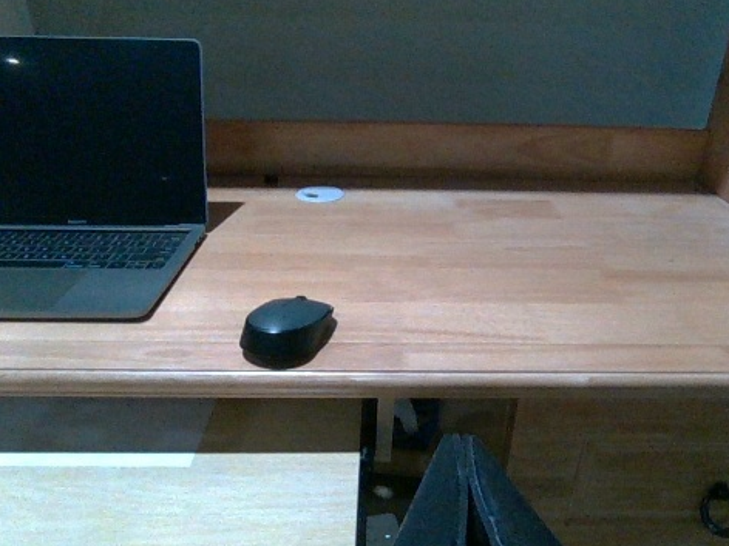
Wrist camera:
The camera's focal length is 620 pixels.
Work out which of the spot at [352, 239] and the spot at [575, 372] is closer to the camera. The spot at [575, 372].
How far away does the spot at [357, 341] sit from the point where this was shot? 19.6 inches.
does the spot at [717, 133] sit closer to the lens than the spot at [156, 341] does
True or false? False.
